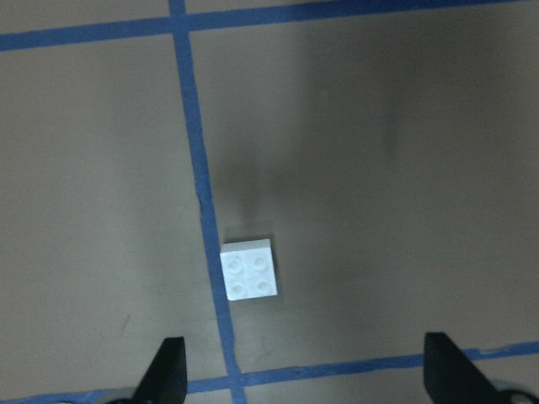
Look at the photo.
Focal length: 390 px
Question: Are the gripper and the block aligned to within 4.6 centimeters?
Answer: Yep

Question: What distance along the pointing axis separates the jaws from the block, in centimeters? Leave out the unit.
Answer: 8.5

